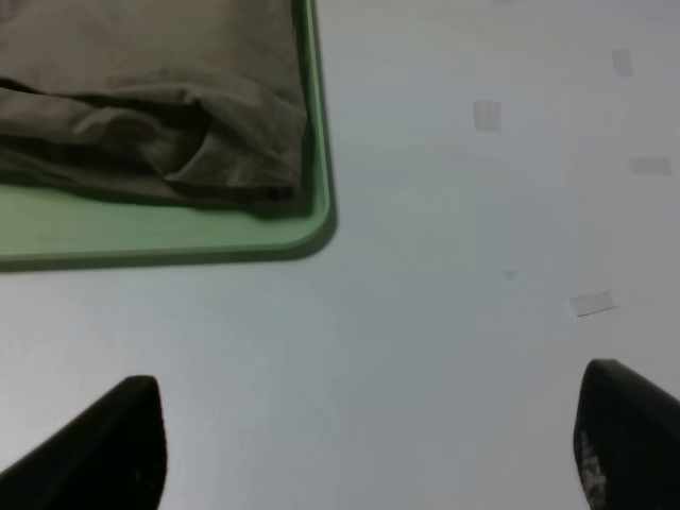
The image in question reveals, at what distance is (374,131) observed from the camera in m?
0.460

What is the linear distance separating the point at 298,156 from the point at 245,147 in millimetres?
41

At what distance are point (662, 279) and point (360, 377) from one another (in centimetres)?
20.3

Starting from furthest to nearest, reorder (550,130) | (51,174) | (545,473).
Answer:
(550,130) → (51,174) → (545,473)

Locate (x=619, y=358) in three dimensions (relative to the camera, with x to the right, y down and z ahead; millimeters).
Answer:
(164, 63, 382)

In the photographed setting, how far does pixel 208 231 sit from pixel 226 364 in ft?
0.291

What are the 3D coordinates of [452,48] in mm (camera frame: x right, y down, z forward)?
(88, -159, 508)

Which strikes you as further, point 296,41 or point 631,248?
point 296,41

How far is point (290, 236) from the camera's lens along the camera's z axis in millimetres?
405

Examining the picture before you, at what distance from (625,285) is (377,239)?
6.17 inches

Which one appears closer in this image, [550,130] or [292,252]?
[292,252]

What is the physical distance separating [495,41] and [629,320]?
245 mm

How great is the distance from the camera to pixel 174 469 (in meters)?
0.334

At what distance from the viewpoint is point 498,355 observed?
1.239 ft

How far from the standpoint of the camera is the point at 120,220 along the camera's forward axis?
40.6cm

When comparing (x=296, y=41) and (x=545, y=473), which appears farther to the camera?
(x=296, y=41)

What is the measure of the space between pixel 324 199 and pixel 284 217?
0.029 meters

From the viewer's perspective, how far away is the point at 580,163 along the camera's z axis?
45.6cm

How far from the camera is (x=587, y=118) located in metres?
0.478

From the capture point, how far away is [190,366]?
0.363 meters

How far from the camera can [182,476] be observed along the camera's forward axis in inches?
13.09

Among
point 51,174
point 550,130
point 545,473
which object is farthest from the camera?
point 550,130

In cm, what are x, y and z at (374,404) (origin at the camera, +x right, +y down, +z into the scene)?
(1.9, 8.4, 35.8)
